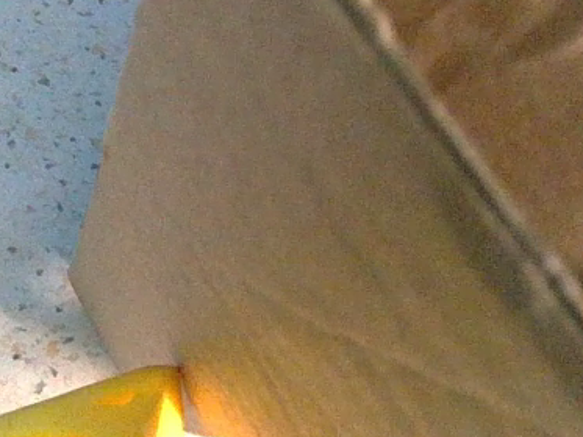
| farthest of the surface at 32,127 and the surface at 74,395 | the surface at 32,127 |
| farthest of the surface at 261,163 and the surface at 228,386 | the surface at 228,386 |
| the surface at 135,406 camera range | 77mm |
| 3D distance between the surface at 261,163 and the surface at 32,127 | 123mm |
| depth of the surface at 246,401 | 82mm |
